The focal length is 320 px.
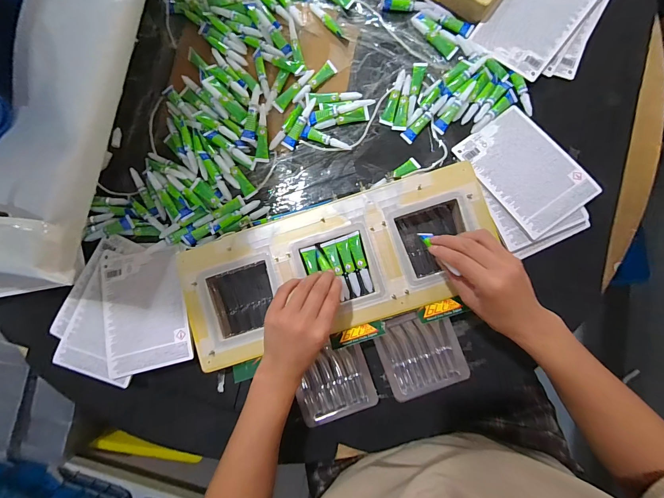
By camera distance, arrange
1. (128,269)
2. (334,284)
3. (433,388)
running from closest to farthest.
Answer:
1. (334,284)
2. (433,388)
3. (128,269)

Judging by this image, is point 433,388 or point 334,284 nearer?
point 334,284

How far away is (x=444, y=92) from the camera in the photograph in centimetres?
46.5

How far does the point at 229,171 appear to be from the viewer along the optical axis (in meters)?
0.475

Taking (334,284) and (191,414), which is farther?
(191,414)

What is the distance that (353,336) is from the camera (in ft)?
1.360

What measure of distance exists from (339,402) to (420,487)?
155mm

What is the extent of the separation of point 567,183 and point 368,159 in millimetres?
271

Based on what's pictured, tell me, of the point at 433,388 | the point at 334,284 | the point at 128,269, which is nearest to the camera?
the point at 334,284

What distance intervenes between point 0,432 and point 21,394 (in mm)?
74

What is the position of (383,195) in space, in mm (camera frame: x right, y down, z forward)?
(70, -73, 435)

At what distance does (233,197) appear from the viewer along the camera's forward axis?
479mm

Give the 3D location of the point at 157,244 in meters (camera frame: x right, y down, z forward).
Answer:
(-0.254, -0.007, 0.467)

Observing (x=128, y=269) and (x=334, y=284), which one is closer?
(x=334, y=284)

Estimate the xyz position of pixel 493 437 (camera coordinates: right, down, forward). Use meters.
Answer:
(0.216, 0.253, 0.430)

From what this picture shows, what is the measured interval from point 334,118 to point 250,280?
265 mm

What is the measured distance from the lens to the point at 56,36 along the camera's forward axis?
1.077 ft

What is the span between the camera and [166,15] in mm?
515

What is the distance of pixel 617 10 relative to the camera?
1.509ft

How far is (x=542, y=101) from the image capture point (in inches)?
18.19

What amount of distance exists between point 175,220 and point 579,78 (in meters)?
0.627

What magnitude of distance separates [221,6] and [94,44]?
0.230 metres

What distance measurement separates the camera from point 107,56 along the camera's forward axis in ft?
1.167
